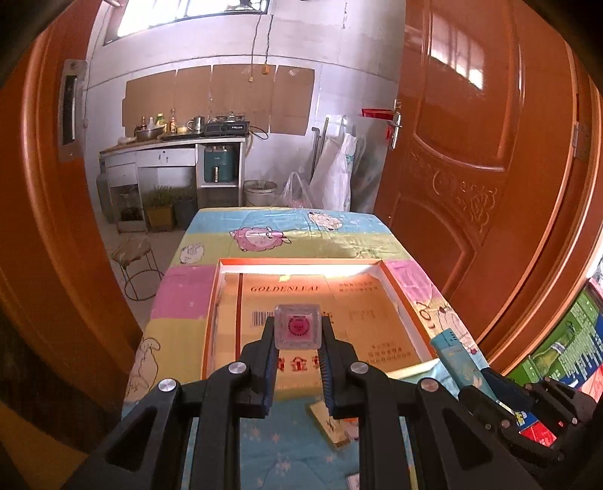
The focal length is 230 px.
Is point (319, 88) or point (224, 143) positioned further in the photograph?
point (319, 88)

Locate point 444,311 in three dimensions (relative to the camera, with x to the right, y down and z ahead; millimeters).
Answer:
(277, 92, 372)

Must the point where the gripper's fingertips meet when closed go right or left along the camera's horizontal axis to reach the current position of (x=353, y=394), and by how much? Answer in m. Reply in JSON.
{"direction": "right", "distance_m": 0.019}

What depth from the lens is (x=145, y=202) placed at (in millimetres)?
1538

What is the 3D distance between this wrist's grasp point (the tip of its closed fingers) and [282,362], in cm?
16.4

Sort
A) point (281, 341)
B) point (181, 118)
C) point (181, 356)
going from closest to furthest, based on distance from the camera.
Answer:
1. point (281, 341)
2. point (181, 356)
3. point (181, 118)

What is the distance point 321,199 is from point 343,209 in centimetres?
16.6

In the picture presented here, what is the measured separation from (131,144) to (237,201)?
997 mm

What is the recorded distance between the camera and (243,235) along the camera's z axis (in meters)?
0.51

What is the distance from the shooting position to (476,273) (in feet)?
1.79

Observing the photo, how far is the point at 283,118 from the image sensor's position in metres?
1.74

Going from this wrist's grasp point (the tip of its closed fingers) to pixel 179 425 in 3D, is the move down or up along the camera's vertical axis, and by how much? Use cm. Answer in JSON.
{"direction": "down", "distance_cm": 1.7}

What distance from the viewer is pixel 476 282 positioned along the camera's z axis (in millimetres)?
543

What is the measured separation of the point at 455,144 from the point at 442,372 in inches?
27.55

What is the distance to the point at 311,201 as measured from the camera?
1475 millimetres

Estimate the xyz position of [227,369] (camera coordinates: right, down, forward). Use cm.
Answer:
(-2.6, 3.9, 7.6)

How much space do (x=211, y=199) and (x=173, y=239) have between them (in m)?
0.43

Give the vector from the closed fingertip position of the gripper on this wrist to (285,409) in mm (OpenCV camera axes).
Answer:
(-15, 127, 89)

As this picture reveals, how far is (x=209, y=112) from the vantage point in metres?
1.58

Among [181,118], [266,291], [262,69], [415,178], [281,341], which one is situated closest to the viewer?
[281,341]

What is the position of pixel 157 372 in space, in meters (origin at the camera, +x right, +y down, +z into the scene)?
(-0.175, 0.133, 0.222)

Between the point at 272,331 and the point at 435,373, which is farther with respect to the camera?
the point at 435,373

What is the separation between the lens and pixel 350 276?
0.42 meters

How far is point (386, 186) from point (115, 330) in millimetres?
1132

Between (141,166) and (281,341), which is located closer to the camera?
(281,341)

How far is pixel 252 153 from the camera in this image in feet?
6.01

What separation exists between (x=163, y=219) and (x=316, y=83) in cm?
174.4
